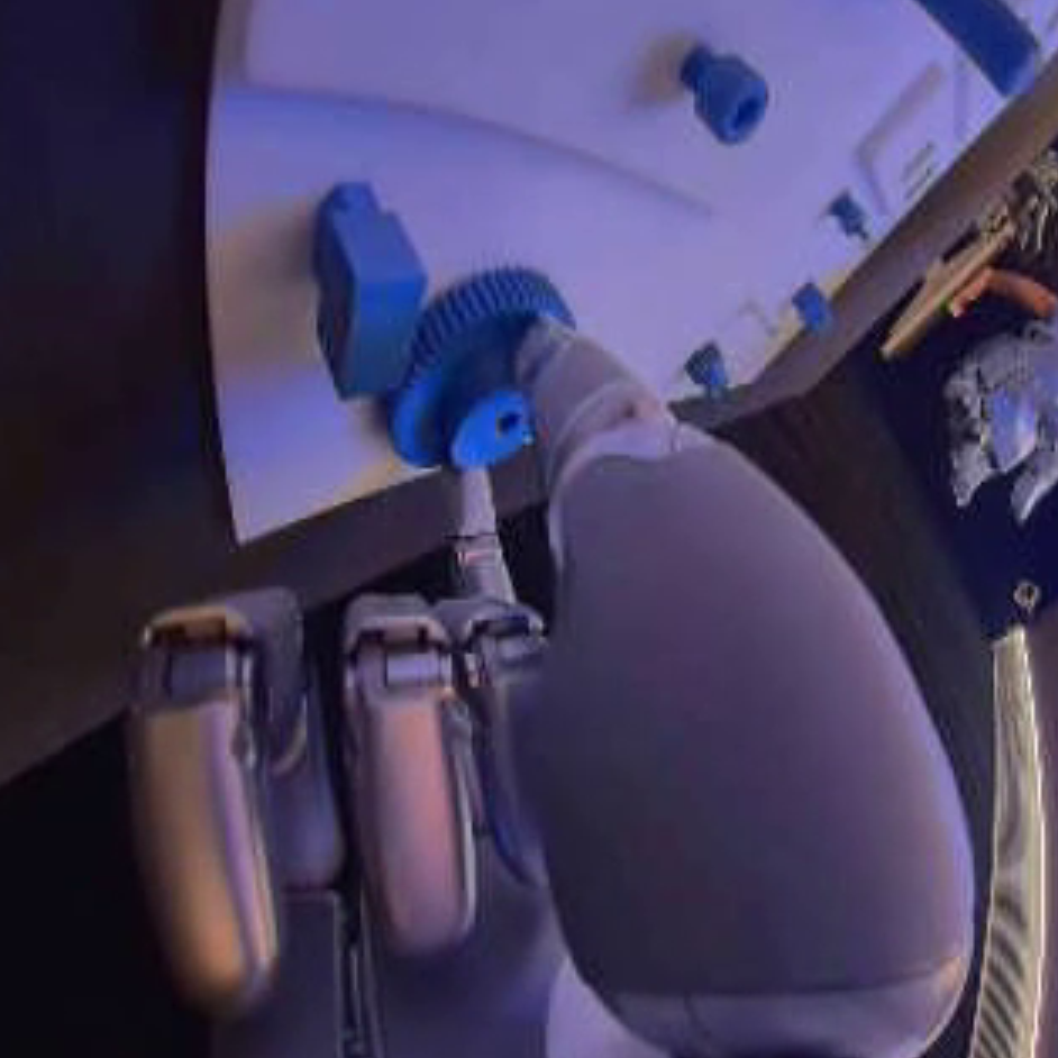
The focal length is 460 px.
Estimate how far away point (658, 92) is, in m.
0.07
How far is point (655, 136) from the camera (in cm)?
8.4
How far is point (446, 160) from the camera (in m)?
0.07
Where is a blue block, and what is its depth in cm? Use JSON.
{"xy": [368, 274], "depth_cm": 5.8}
